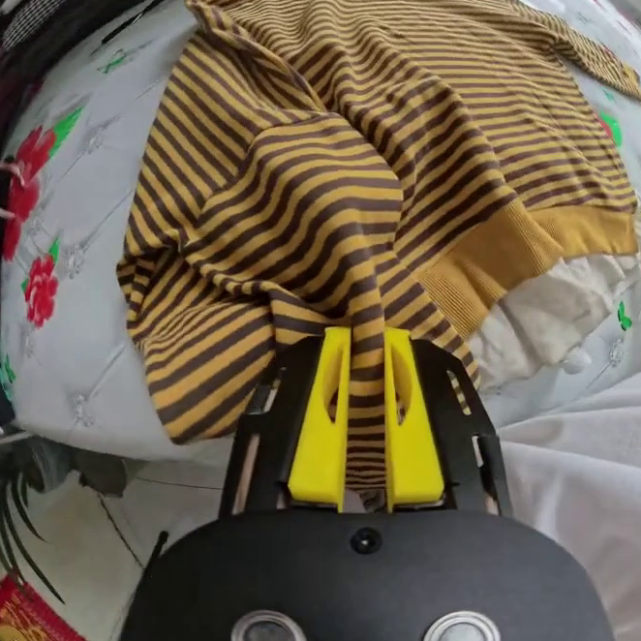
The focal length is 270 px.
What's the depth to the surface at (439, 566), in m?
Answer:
0.036 m
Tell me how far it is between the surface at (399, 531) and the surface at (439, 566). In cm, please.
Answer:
1.1 cm
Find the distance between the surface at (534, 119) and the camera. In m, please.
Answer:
0.141 m
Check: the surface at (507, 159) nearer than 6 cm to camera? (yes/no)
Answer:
no
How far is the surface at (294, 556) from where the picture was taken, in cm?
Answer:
4.3 cm
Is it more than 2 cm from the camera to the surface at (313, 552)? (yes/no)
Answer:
yes
